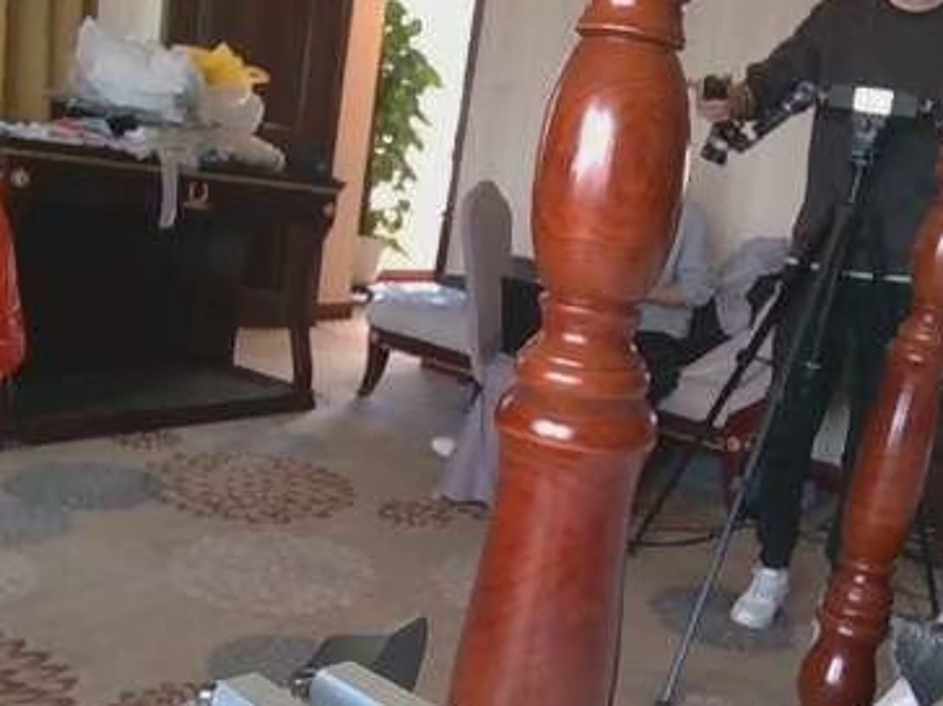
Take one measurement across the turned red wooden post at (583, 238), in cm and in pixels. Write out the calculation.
Physical span ≈ 6.9 cm
Edge pixels: (533, 231), (667, 252)
Apparent span = √((667 − 533)² + (252 − 231)²) = 136 px
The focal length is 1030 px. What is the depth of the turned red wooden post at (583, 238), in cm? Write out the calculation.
Distance from the camera = focal length × physical span / apparent span = 1030 × 6.9 / 136 = 52.3 cm
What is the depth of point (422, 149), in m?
5.32
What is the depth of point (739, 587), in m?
2.69
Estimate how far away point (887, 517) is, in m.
1.37
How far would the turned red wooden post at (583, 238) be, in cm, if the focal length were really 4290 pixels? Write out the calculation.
Distance from the camera = focal length × physical span / apparent span = 4290 × 6.9 / 136 = 217.7 cm
